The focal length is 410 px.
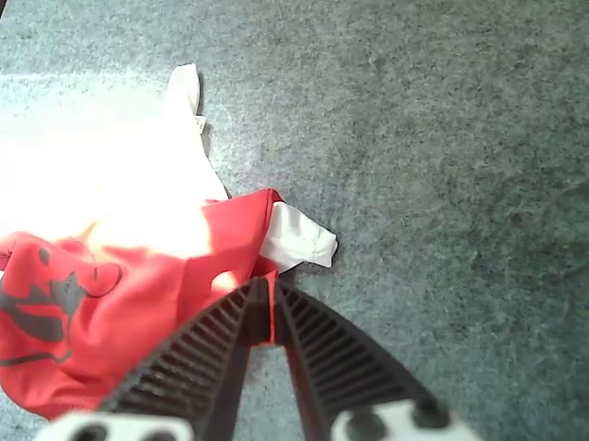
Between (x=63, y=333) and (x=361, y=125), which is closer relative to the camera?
(x=63, y=333)

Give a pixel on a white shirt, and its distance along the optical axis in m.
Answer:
[120, 156], 0.347 m

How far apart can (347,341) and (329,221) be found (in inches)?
7.39

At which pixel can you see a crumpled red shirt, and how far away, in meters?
[92,312], 0.234 meters

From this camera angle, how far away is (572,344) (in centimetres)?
23.1

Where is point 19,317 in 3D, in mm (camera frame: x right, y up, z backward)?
(-168, -59, -256)

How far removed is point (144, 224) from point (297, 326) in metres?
0.176

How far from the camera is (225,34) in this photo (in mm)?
350

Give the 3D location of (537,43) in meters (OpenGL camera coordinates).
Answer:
(0.163, 0.119, -0.278)

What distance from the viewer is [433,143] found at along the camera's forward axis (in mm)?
279

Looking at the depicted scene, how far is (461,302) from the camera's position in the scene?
251mm

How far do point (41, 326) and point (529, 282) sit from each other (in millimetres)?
295

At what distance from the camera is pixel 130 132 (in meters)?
0.350

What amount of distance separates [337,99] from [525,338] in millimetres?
197

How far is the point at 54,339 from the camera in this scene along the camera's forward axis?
0.843 feet

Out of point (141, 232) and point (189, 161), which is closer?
point (141, 232)

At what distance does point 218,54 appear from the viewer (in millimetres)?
347

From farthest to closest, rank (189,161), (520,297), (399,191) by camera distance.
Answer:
(189,161), (399,191), (520,297)

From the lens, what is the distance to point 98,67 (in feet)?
1.246
